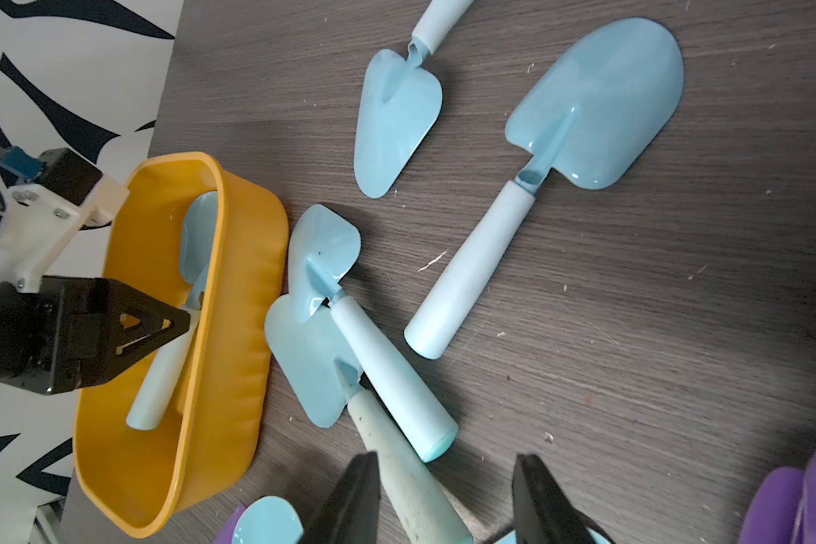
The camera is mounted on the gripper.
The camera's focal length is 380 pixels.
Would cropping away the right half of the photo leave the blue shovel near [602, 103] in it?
no
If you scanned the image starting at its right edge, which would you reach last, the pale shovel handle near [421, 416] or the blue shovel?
the pale shovel handle
